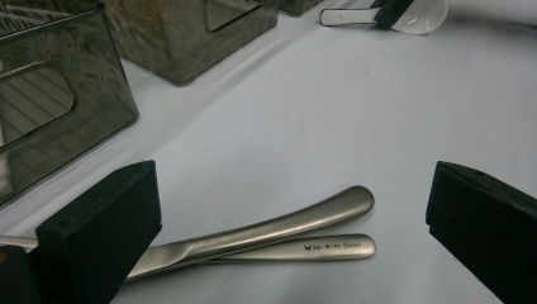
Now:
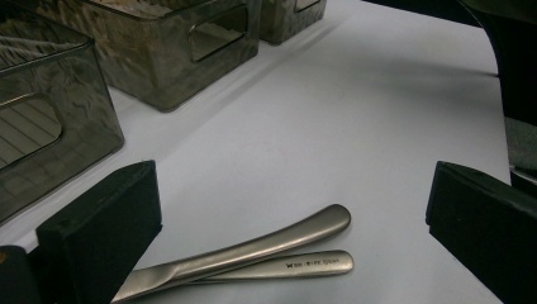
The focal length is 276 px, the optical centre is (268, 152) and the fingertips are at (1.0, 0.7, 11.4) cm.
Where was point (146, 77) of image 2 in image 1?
[160, 49]
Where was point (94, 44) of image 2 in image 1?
[104, 10]
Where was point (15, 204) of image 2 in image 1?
[32, 176]
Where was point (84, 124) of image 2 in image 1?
[97, 96]
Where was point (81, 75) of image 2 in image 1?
[93, 45]
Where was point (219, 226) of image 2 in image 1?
[235, 205]
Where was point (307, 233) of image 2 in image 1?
[326, 215]
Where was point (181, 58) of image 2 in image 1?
[197, 29]
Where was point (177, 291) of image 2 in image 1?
[193, 270]
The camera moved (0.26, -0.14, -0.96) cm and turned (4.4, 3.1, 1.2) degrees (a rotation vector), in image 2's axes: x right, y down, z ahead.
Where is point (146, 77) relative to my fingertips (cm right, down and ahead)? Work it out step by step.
In image 1: (160, 49)
Lens distortion: small
With the camera's turn undone = (160, 49) rotated by (-4.4, -3.1, -1.2) degrees = (143, 73)
Disparity in y = 73 - 77 = -4 px, too small to triangulate
Depth by eye ≈ 21.4 cm
Right of the camera = (x - centre x) · depth / focal length = (146 - 268) · 21.4 / 276 = -9.5 cm
Down from the camera = (y - centre y) · depth / focal length = (77 - 152) · 21.4 / 276 = -5.8 cm
Offset = (right, down, depth) - fingertips = (-9.5, -5.8, 21.4) - (1.0, 0.7, 11.4) = (-10.5, -6.5, 10.0) cm
Between the fingers? no
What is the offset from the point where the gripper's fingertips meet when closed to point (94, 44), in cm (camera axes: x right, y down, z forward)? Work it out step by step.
In image 1: (104, 10)
Lens distortion: small
With the camera's turn undone = (104, 10) rotated by (-4.4, -3.1, -1.2) degrees = (87, 35)
Disparity in y = 35 - 44 = -9 px, too small to triangulate
Depth by eye ≈ 15.3 cm
Right of the camera ≈ -9.8 cm
Down from the camera ≈ -6.0 cm
Offset = (right, down, depth) - fingertips = (-9.8, -6.0, 15.3) - (1.0, 0.7, 11.4) = (-10.8, -6.7, 3.9) cm
Between the fingers? no
